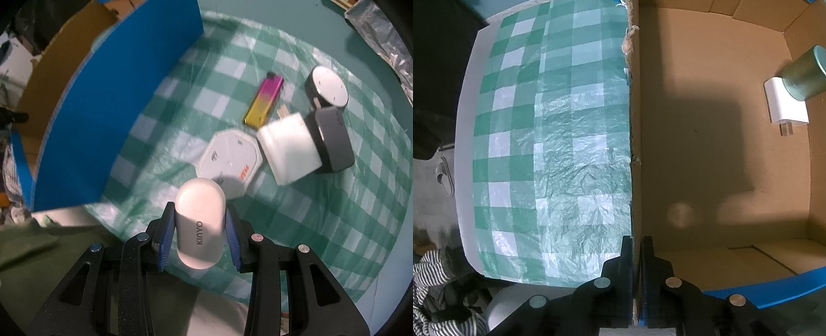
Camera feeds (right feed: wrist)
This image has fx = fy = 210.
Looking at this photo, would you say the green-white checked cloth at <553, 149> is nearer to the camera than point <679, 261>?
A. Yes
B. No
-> B
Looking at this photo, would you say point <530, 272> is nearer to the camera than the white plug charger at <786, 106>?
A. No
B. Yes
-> A
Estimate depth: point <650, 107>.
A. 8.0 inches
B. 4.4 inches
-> A
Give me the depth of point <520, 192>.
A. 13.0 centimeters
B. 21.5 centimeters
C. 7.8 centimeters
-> B
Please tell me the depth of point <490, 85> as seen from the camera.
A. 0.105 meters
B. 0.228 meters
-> B
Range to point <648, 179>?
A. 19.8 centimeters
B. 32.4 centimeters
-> A
